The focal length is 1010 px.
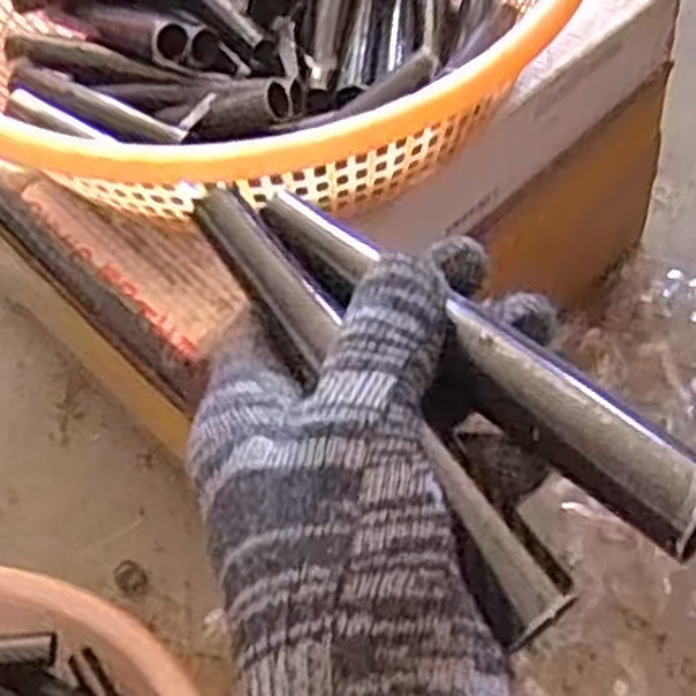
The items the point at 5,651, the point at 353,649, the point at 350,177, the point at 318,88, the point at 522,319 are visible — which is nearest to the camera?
the point at 353,649

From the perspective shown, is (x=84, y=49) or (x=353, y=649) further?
(x=84, y=49)

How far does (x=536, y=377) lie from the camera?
24.3cm

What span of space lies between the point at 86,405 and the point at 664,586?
50.3cm

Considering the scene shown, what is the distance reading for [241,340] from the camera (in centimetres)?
27.7

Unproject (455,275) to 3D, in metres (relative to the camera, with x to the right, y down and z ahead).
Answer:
(0.031, -0.020, 0.284)

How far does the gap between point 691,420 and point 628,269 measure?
15.0 centimetres

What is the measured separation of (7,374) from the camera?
0.922 metres

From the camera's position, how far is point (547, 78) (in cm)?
65.8

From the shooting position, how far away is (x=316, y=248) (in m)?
0.289

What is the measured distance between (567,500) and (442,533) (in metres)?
0.526

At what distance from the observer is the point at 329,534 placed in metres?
0.213

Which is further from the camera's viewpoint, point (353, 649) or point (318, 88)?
point (318, 88)

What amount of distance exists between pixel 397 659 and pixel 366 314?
0.081 m

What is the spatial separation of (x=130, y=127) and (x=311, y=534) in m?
0.426

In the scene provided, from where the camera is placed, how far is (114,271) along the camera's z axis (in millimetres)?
598

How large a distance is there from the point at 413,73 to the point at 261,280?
31.0 centimetres

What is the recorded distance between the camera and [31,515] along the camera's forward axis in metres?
0.862

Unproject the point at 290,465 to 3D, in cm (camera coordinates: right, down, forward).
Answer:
(-1.3, 2.6, 22.5)

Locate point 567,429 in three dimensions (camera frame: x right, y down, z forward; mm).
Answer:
(52, 19, 239)

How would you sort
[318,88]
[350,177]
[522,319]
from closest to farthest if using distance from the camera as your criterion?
[522,319], [350,177], [318,88]

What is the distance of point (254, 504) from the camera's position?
227 mm

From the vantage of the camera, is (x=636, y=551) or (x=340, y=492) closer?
(x=340, y=492)
